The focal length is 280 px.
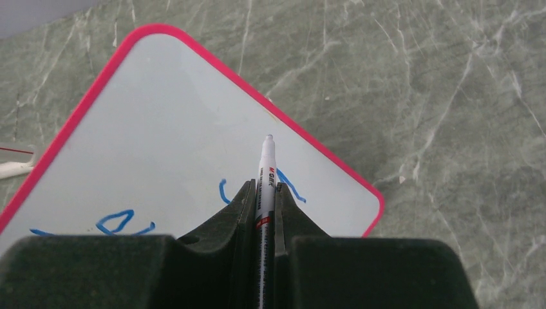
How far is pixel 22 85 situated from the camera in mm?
518

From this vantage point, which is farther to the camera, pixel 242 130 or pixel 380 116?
pixel 380 116

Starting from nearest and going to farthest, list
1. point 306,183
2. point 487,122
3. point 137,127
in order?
point 137,127
point 306,183
point 487,122

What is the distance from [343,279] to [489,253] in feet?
1.14

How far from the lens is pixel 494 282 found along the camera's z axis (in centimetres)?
28.3

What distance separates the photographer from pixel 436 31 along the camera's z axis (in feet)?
1.11

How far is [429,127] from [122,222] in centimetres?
32.4

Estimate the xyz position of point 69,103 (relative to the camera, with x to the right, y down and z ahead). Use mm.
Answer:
(-361, -85, 479)

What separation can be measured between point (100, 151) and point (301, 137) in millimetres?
145

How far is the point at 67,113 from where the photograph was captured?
18.71 inches

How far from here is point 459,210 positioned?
0.30 metres

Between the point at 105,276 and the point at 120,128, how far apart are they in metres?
0.17

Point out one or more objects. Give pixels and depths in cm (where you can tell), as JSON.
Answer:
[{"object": "white marker", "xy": [265, 166]}, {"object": "board", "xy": [161, 123], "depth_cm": 18.5}]

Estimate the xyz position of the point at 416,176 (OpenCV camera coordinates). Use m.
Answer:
(0.158, 0.026, 0.318)

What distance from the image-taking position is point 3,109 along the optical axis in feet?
1.71

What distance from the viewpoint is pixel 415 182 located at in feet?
1.04

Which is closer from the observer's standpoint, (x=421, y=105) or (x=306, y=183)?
(x=306, y=183)

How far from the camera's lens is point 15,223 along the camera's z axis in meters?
0.17
